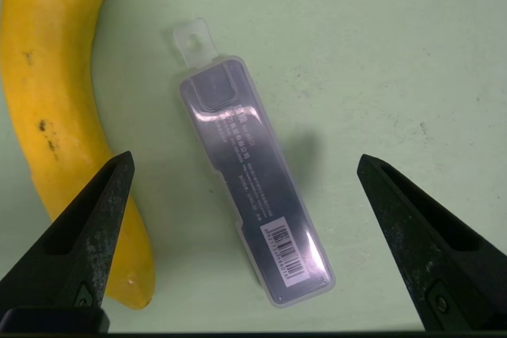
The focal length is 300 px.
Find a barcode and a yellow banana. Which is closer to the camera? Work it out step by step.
Barcode: at (285, 251), depth ≈ 15.0 cm
Yellow banana: at (58, 141), depth ≈ 12.8 cm
Compare the depths: 12.8 < 15.0
Closer to the camera: yellow banana
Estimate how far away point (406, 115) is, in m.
0.155
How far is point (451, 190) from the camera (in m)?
0.158
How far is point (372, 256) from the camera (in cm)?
16.3
